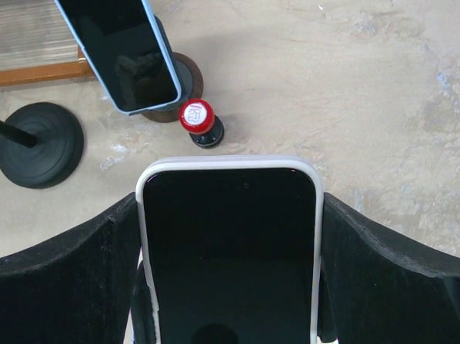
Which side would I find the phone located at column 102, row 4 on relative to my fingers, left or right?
left
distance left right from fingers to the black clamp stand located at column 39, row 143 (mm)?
left by 238 mm
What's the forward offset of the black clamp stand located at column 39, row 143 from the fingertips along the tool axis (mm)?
193 mm
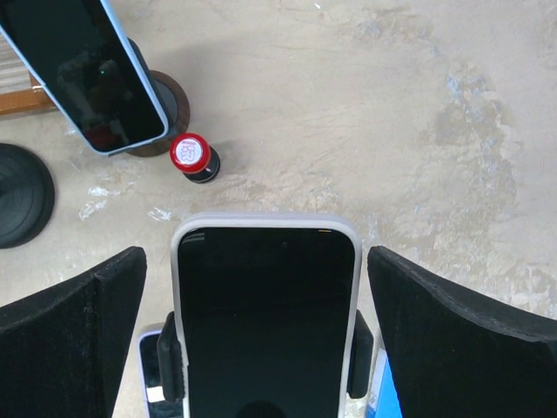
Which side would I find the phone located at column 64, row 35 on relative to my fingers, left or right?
left
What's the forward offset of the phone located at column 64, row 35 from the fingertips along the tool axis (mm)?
185 mm
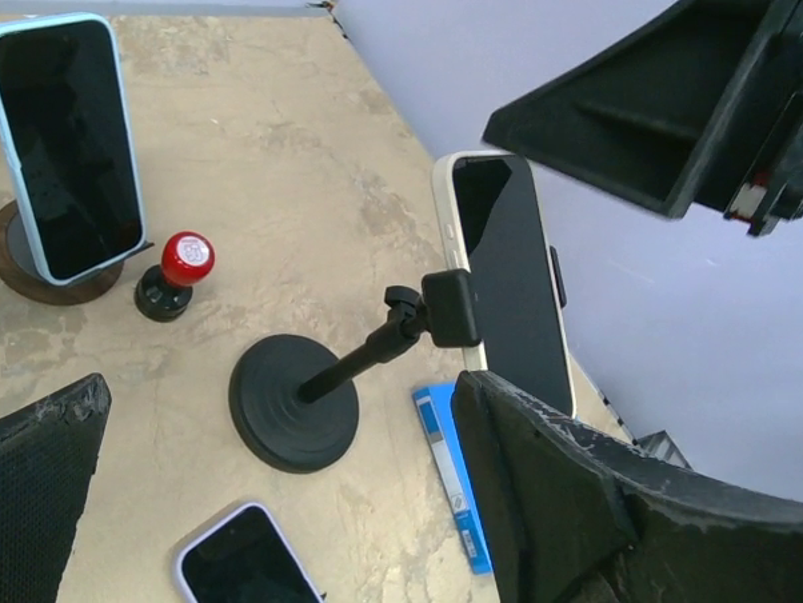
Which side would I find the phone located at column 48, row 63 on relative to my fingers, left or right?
left
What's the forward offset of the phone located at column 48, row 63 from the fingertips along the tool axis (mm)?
207 mm
